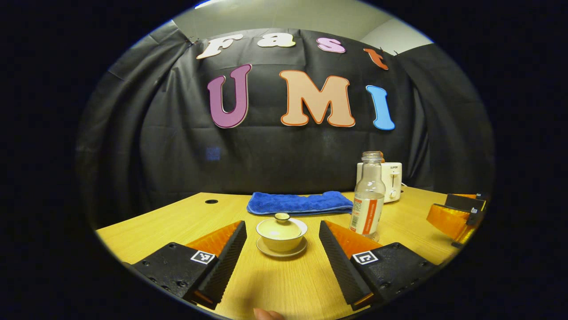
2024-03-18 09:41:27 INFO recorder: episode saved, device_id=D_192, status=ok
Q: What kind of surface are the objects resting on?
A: They are resting on a light, yellowish wooden table.
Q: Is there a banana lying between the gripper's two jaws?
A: No, there is no banana between the jaws.
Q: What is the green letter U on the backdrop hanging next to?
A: The U is purple, and it's next to the M.
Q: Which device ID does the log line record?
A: D_192
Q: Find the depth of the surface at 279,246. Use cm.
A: ~18.8 centimeters.
